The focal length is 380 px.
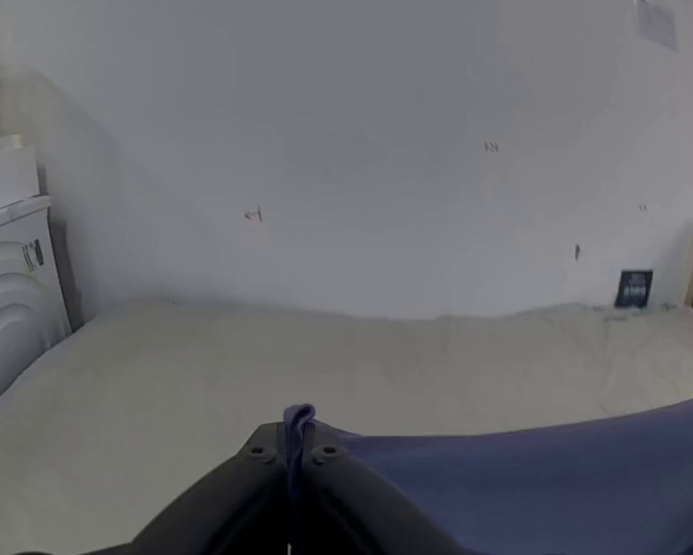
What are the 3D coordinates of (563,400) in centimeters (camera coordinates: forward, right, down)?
(68.6, 44.8, 25.0)

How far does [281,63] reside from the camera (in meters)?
0.86

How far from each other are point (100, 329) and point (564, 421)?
1.07 m

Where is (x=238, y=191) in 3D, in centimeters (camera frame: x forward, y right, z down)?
(97.0, -28.6, -22.8)

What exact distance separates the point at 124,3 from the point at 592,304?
1724mm

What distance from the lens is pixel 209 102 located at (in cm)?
88.3

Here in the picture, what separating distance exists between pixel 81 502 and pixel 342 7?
1.16 metres

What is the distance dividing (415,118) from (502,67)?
29.5cm

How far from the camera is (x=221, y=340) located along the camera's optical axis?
859mm

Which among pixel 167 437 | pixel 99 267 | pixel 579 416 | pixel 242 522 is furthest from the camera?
pixel 99 267

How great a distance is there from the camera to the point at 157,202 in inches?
38.03

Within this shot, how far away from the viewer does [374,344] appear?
89.4 cm

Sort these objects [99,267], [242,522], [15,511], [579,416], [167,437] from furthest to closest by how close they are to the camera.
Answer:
[99,267]
[579,416]
[167,437]
[15,511]
[242,522]

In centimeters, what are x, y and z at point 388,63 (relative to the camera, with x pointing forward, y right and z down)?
(87.4, 12.2, -54.1)

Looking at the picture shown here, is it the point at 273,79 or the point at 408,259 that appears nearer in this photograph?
the point at 273,79

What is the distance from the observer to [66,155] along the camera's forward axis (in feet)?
2.93

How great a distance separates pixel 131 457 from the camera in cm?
49.0

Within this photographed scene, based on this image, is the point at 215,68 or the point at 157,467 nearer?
the point at 157,467

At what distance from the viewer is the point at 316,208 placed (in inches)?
39.22

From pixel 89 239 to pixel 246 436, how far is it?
83.9cm

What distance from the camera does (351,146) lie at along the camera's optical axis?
94.5cm

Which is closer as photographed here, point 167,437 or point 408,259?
point 167,437

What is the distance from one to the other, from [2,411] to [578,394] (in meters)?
1.15
